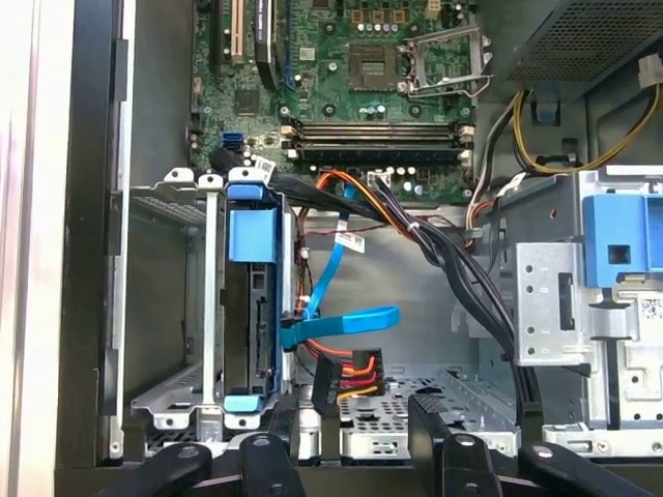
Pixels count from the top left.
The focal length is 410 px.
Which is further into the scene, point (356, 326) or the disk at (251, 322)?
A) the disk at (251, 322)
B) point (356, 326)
A)
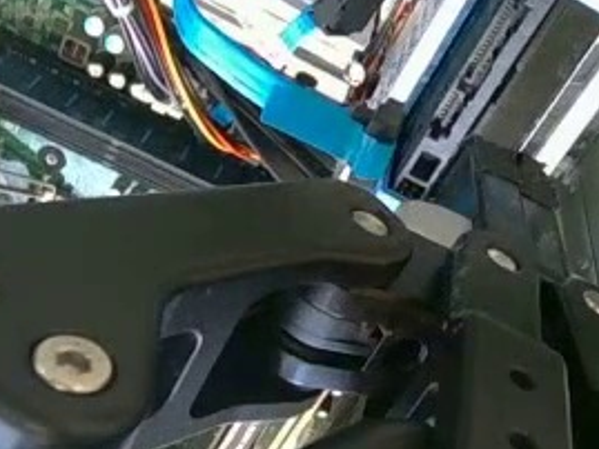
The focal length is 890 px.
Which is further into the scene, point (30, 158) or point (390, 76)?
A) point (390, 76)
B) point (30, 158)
B)
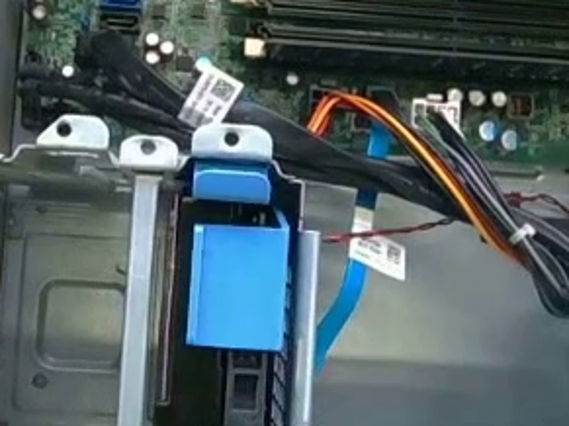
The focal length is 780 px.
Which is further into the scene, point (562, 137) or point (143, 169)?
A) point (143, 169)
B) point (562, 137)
B)
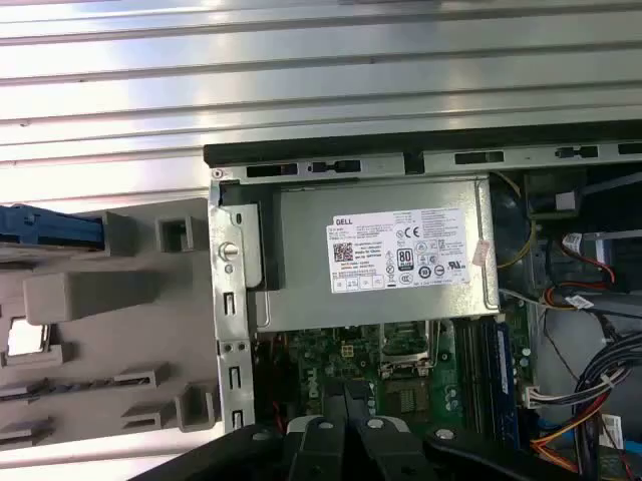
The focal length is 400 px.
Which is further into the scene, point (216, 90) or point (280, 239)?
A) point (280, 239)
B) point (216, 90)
B)
